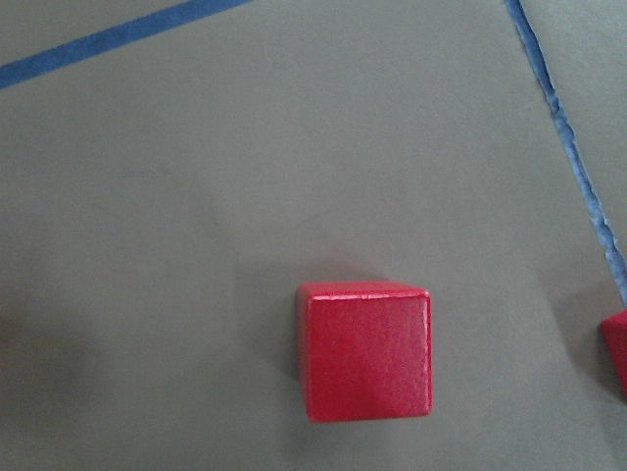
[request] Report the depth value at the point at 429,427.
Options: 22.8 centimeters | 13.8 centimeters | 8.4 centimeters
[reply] 22.8 centimeters
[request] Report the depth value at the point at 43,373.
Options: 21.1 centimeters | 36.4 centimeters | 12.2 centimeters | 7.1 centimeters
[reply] 21.1 centimeters
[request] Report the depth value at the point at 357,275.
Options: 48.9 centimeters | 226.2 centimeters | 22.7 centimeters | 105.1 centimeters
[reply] 22.7 centimeters
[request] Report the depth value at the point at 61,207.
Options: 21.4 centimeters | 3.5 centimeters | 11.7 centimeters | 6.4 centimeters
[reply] 21.4 centimeters
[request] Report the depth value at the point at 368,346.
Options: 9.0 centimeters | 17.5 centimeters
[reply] 17.5 centimeters
